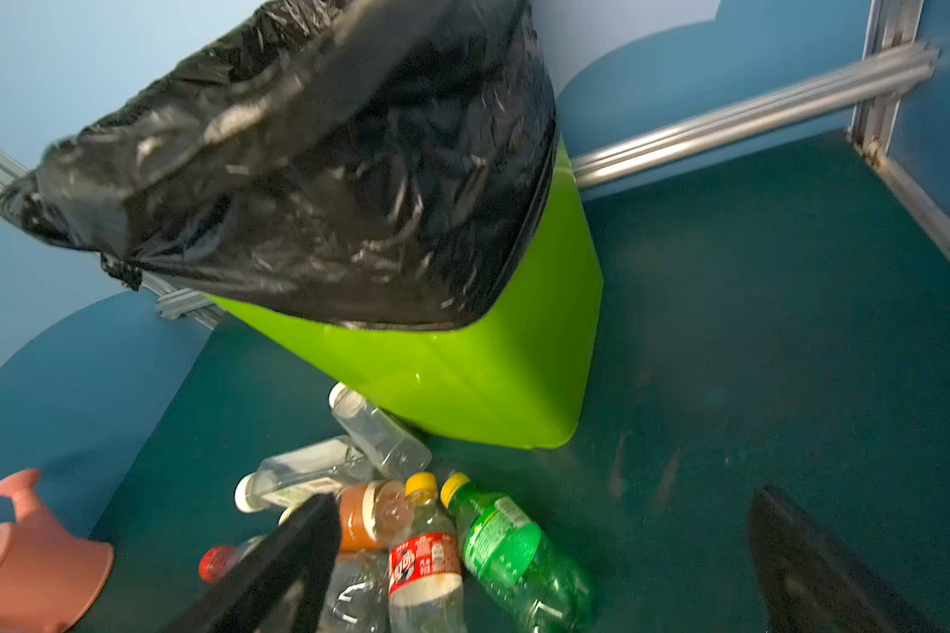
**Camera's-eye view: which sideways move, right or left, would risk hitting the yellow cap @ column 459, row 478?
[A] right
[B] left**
[B] left

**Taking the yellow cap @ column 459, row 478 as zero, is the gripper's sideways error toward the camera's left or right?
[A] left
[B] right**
[B] right

